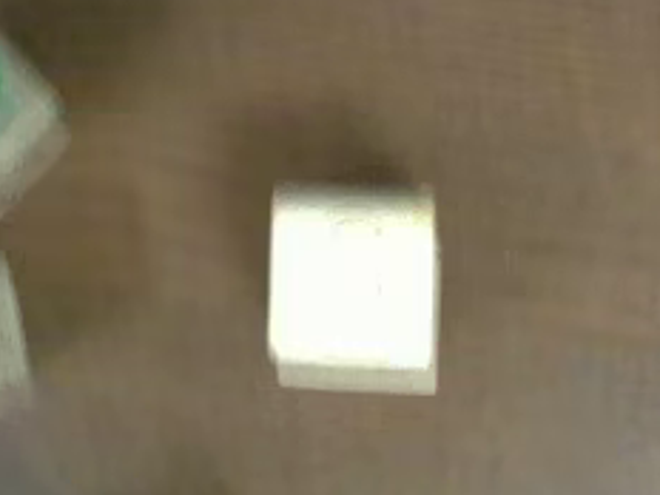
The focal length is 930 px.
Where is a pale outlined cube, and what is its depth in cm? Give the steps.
Position in the image: (351, 308)
Edges: (272, 286), (437, 292)
Apparent size = sqrt((437 - 272)**2 + (292 - 286)**2) = 165 px
Actual size ~ 3.1 cm
Depth = focal length * actual size / apparent size = 930 * 3.1 / 165 = 17.5 cm
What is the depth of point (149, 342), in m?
0.215
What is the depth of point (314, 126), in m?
0.212
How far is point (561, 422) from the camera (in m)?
0.199
